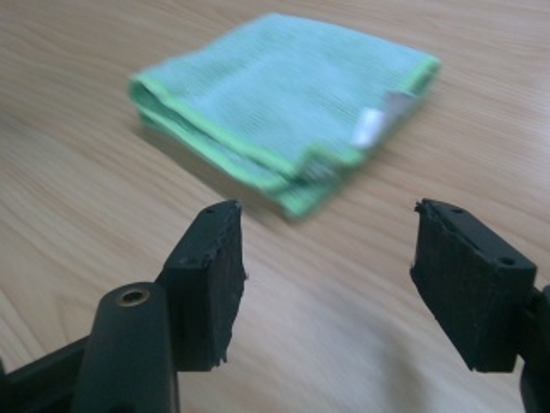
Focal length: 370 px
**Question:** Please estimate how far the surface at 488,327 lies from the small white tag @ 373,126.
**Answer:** About 12.4 centimetres apart.

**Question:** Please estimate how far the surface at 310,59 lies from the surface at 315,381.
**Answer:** About 17.2 centimetres apart.

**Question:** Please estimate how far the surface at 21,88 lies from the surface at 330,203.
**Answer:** About 23.4 centimetres apart.

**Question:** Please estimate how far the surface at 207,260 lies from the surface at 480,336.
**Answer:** About 5.4 centimetres apart.

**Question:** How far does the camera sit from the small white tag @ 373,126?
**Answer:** Looks like 17.5 centimetres.

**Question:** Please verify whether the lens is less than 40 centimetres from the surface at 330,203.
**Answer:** Yes.

